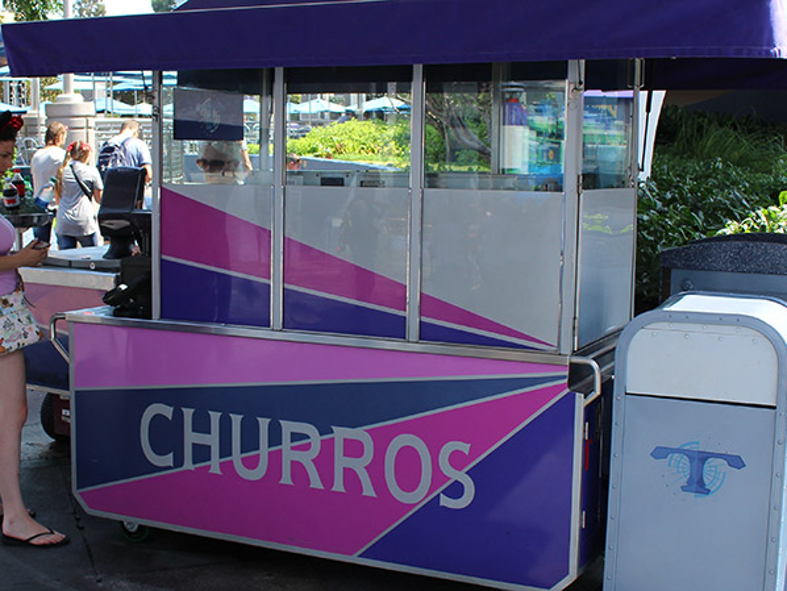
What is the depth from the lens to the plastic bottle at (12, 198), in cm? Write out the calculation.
Edges: (10, 181), (10, 212)
Physical span across the line of sight ≈ 20.1 cm
Span in the image = 212 - 181 = 31 px
Focal length ≈ 1000 px
Depth = focal length * physical span / span in the image = 1000 * 20.1 / 31 = 648.4 cm
